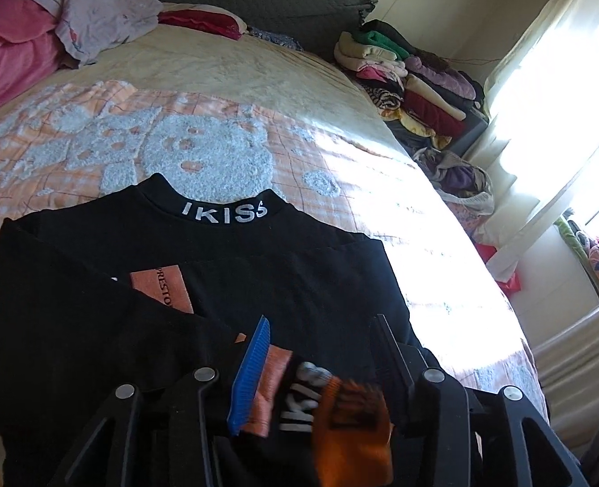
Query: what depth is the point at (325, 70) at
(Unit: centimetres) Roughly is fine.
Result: 118 centimetres
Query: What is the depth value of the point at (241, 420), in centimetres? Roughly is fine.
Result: 7 centimetres
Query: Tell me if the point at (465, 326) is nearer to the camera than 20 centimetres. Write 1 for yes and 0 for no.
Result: 0
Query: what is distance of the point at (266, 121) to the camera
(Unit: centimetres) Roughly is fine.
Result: 48 centimetres
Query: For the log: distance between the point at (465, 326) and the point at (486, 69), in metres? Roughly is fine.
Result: 2.15 metres
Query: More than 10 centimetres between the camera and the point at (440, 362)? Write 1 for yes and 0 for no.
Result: 1
